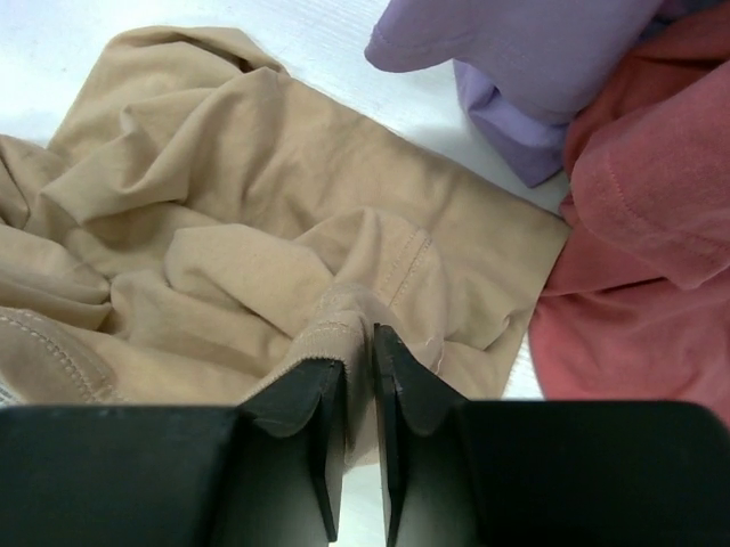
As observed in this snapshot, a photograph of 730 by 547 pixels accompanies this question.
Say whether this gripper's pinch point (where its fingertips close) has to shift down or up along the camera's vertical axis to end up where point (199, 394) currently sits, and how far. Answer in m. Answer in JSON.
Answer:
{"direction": "down", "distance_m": 0.026}

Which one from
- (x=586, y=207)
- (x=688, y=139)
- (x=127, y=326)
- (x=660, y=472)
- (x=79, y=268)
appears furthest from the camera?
(x=79, y=268)

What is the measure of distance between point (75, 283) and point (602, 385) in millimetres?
269

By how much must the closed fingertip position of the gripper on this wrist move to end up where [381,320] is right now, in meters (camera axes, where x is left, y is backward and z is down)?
(-0.007, -0.015, -0.003)

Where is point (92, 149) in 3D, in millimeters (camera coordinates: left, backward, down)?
(157, -261, -72)

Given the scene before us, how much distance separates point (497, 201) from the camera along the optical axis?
250mm

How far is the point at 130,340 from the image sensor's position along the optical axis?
7.28 inches

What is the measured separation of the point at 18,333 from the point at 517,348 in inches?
8.62

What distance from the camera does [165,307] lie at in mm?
181

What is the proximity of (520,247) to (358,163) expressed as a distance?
0.099m

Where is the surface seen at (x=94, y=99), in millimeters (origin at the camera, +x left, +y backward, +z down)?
(158, -263, -102)

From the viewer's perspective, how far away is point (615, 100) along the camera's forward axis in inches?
8.95

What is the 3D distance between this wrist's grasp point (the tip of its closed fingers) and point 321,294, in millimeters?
33

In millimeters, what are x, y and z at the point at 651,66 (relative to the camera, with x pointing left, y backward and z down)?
(-145, -221, -102)

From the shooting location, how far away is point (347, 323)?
13.5 centimetres

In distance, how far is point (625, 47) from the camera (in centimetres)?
18.4

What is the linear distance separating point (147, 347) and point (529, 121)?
0.738ft

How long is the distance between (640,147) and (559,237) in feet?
0.307

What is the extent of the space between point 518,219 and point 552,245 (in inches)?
0.90

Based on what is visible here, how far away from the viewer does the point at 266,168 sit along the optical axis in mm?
239

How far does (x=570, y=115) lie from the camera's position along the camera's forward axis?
22.8cm

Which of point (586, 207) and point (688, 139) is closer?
point (688, 139)

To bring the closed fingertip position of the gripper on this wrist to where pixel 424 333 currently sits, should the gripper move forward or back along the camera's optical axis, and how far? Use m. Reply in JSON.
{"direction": "forward", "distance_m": 0.045}

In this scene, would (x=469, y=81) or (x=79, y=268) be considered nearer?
(x=79, y=268)

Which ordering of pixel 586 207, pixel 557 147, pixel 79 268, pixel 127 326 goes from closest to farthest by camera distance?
pixel 586 207
pixel 127 326
pixel 79 268
pixel 557 147

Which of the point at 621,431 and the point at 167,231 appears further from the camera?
the point at 167,231

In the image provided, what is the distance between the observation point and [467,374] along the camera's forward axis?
0.736 ft
